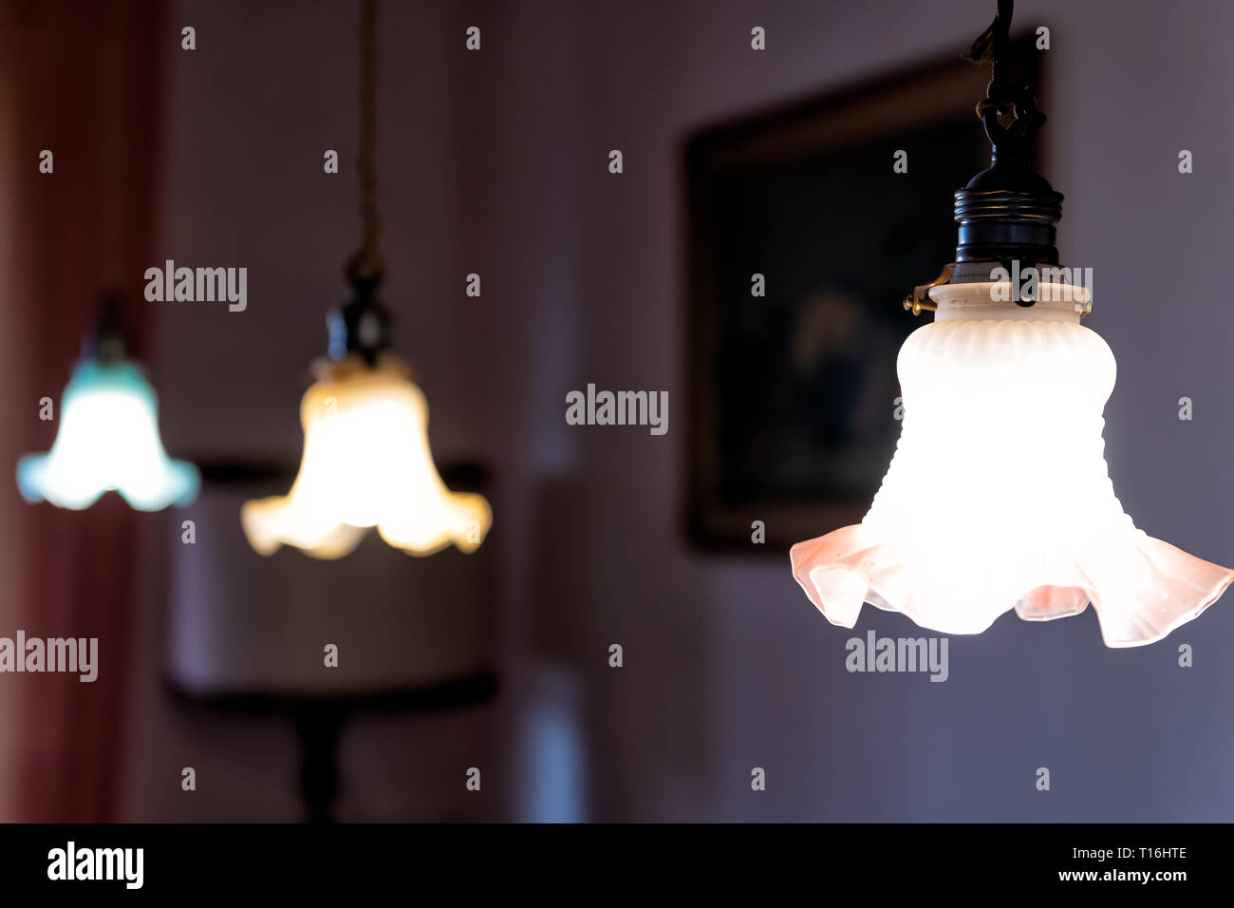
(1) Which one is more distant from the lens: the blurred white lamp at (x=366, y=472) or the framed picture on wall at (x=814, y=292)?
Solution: The framed picture on wall.
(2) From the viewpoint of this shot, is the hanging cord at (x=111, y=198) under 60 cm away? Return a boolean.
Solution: False
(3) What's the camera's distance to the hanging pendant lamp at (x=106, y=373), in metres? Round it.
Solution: Approximately 1.14 m.
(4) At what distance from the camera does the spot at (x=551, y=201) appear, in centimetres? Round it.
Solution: Approximately 125 cm.
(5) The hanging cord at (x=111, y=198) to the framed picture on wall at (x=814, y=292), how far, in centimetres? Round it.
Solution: Approximately 69 cm.
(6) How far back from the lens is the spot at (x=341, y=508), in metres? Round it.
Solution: Approximately 0.89 m.
